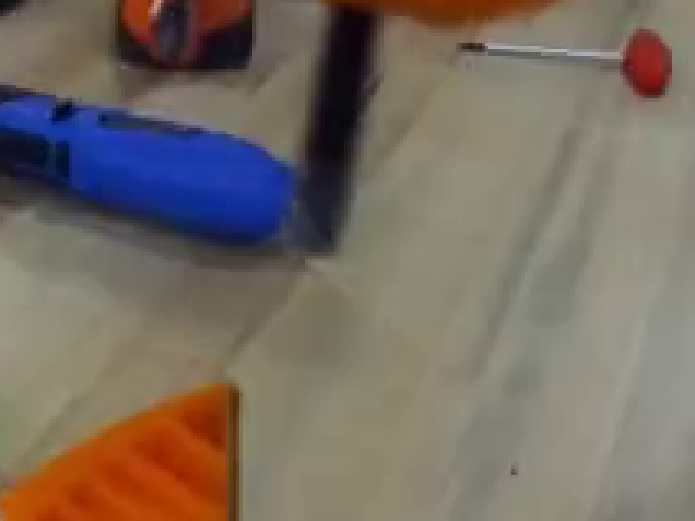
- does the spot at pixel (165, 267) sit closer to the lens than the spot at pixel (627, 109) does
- yes
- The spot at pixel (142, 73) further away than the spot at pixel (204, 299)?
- yes
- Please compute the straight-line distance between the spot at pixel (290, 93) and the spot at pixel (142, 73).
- around 3 inches
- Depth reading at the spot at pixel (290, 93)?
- around 27 inches
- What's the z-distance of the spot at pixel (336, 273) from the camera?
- around 21 inches
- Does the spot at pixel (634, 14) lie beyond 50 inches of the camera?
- no
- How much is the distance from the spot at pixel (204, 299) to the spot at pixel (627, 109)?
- around 13 inches
